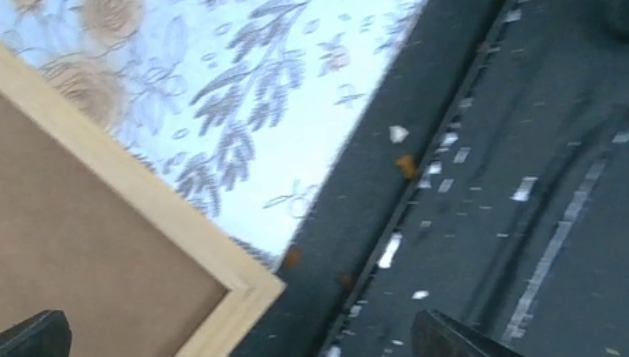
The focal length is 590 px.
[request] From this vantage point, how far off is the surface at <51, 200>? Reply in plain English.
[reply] Maybe 237 mm.
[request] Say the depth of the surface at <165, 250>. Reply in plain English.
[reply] 236 mm, roughly.
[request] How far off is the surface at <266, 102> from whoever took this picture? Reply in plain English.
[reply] Approximately 251 mm.
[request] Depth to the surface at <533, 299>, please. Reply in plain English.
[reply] Approximately 244 mm.
